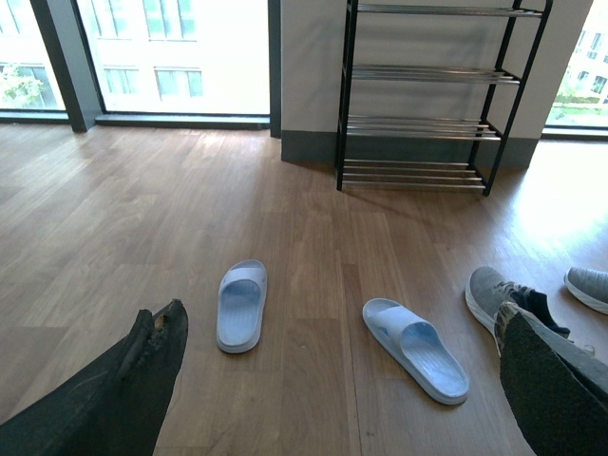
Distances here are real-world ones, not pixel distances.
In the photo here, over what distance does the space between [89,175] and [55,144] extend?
44.1 cm

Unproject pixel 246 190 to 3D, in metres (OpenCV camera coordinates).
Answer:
(-0.186, -0.139, 1.238)

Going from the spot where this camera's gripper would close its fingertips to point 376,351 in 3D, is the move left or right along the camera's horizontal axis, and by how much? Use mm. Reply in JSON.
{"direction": "right", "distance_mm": 126}

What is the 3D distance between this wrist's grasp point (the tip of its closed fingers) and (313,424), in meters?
0.555

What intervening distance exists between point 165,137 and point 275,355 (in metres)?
1.333

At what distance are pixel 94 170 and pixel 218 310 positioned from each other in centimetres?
94.9

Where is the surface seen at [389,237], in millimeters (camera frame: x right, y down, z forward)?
(227, 12, 1000)

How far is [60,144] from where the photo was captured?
1614 millimetres

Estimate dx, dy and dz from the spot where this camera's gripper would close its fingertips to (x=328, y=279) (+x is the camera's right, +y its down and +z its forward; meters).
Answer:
(0.046, 0.083, 0.750)

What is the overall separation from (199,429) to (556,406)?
23.74 inches

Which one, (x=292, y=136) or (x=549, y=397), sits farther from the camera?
(x=292, y=136)

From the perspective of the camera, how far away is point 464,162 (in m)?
1.458

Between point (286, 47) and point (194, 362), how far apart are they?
3.411 ft

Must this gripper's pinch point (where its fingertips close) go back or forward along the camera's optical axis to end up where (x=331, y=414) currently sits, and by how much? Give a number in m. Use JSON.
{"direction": "forward", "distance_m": 0.497}

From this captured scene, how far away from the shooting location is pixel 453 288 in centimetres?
83.6

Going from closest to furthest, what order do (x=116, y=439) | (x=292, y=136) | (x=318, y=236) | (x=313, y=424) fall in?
(x=116, y=439)
(x=313, y=424)
(x=318, y=236)
(x=292, y=136)

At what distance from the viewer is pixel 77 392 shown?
0.215 feet

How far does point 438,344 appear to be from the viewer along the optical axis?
2.250 feet

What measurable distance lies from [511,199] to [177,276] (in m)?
1.030

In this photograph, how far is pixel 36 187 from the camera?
125.6 cm

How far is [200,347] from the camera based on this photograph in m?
0.699

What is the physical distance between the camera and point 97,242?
973 mm

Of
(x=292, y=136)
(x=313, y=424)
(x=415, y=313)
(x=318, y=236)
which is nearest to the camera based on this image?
(x=313, y=424)

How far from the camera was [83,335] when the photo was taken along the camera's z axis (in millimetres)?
709

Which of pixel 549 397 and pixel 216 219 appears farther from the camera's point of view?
pixel 216 219

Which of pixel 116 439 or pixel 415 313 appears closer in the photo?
pixel 116 439

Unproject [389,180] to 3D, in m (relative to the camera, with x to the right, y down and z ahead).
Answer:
(0.300, -0.185, 1.320)
